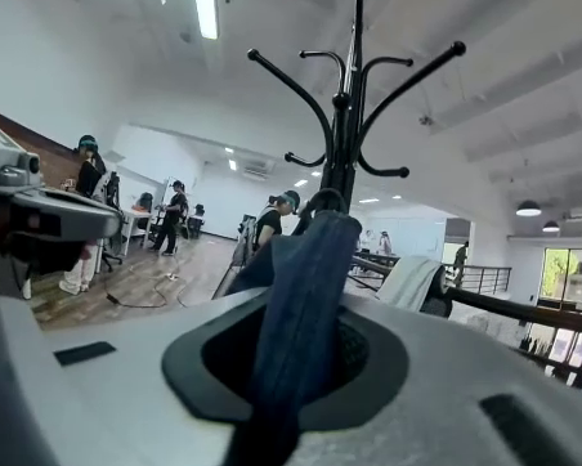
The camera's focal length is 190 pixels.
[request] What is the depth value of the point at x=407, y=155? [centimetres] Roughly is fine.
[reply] approx. 314 centimetres
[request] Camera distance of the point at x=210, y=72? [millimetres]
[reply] approx. 2282 millimetres
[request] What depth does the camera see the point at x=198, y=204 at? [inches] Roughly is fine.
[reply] approx. 200 inches
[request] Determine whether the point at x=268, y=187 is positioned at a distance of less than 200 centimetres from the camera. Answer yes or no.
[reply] no
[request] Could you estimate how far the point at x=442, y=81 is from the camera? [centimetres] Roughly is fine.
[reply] approx. 177 centimetres
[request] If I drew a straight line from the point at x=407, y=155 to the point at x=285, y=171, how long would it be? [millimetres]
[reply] approx. 3333 millimetres
